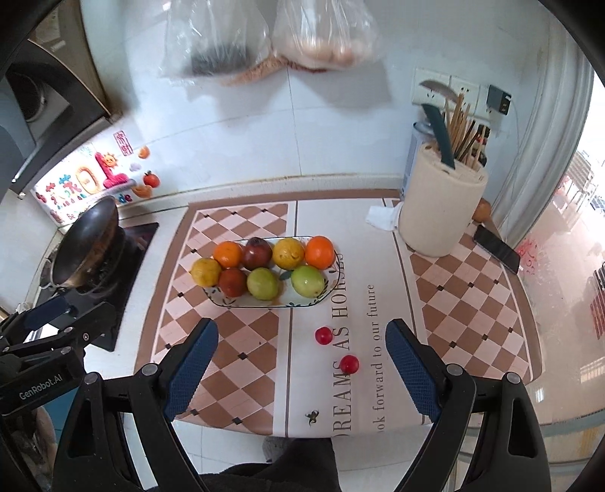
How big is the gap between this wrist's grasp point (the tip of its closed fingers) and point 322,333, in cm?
26.0

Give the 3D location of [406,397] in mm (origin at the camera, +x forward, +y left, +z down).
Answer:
(306, -175, 231)

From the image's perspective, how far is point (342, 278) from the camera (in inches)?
17.82

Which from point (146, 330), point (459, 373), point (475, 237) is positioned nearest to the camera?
point (459, 373)

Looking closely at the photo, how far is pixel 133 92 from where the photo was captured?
0.338m

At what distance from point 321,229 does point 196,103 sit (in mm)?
417

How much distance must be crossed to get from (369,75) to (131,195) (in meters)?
0.767

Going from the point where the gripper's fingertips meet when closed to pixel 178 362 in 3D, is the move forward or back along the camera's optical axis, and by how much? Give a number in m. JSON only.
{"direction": "back", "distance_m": 0.054}

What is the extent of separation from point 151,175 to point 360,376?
72.9 cm

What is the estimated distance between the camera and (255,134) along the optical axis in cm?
48.3

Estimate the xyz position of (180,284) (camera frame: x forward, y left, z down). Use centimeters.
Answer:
(48.1, 27.4, 6.2)

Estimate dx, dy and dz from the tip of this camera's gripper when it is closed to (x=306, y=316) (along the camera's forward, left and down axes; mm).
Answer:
(286, -9, 71)

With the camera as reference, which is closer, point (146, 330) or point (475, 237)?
point (146, 330)

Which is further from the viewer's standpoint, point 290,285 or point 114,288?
point 114,288

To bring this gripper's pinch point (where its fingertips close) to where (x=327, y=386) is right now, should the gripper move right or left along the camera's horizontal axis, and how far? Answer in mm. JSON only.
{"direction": "right", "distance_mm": 43}

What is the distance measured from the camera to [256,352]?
38.2 centimetres

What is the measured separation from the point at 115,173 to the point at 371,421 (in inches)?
35.45

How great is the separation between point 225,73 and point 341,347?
50.8 centimetres

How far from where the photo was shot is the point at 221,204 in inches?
24.51

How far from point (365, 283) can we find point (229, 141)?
449 millimetres

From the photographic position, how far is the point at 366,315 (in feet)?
1.321

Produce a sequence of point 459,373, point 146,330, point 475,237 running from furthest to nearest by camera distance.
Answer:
1. point 475,237
2. point 146,330
3. point 459,373

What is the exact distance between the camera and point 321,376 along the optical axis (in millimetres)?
349

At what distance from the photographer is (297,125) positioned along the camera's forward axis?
18.36 inches

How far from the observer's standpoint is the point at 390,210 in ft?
1.734

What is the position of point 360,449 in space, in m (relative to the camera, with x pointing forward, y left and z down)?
(0.786, -0.281, 0.899)

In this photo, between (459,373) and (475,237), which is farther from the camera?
(475,237)
